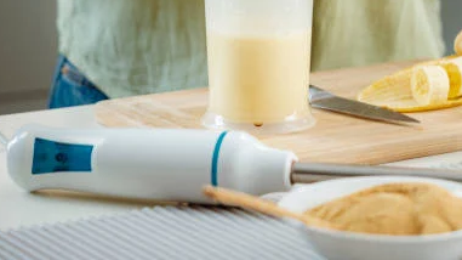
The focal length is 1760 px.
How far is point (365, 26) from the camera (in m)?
1.75
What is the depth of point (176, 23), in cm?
168.5
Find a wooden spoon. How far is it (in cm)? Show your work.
Location: (261, 207)
Endpoints: (204, 190), (337, 227)
Size in the image = sqrt((337 - 204)**2 + (227 - 190)**2) = 138 px
Real size ~ 8.9 cm
Depth = focal length * real size / size in the image = 1760 * 8.9 / 138 = 113.5 cm
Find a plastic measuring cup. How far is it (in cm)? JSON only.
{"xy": [260, 27], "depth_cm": 137.4}
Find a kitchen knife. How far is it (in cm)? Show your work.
Location: (354, 107)
Endpoints: (309, 96), (418, 123)
Size in the image = sqrt((418 - 309)**2 + (123 - 96)**2) = 112 px
Real size ~ 9.3 cm
Depth = focal length * real size / size in the image = 1760 * 9.3 / 112 = 146.1 cm
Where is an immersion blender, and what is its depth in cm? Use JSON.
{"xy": [197, 162], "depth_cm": 122.9}
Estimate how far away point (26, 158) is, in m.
1.26
